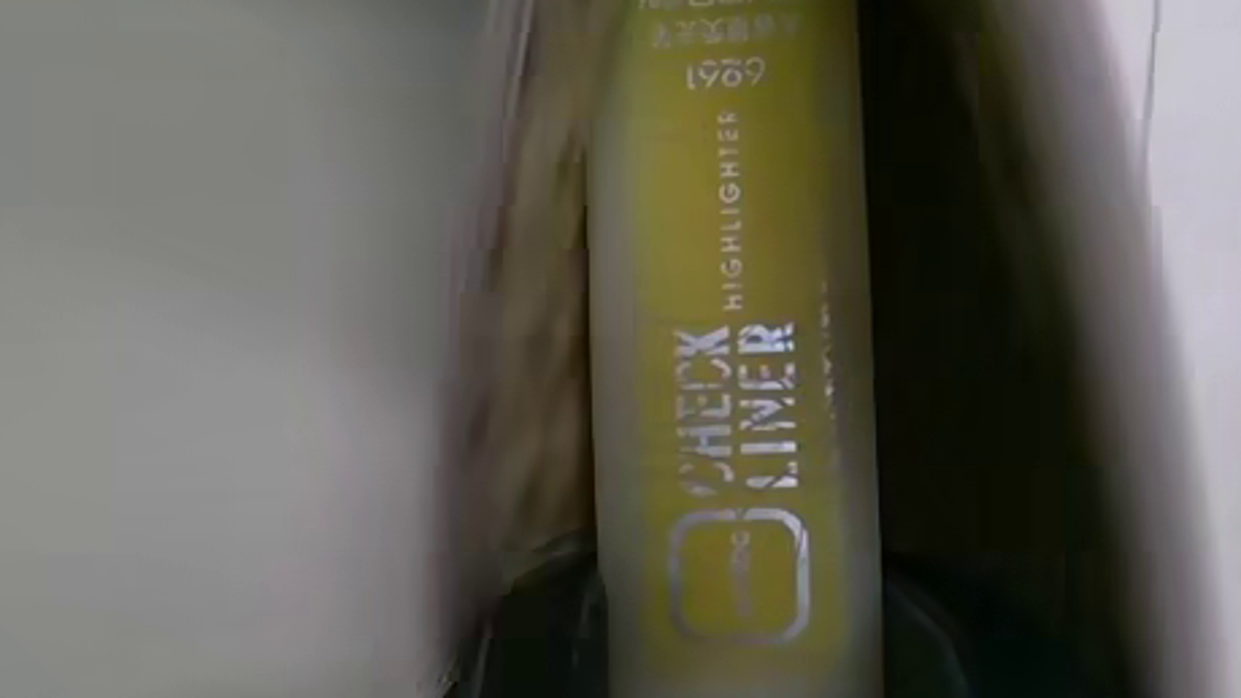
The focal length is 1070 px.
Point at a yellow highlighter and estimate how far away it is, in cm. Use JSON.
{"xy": [736, 480], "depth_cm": 8.9}
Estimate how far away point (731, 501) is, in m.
0.088
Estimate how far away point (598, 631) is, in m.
0.086
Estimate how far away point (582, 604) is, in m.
0.085
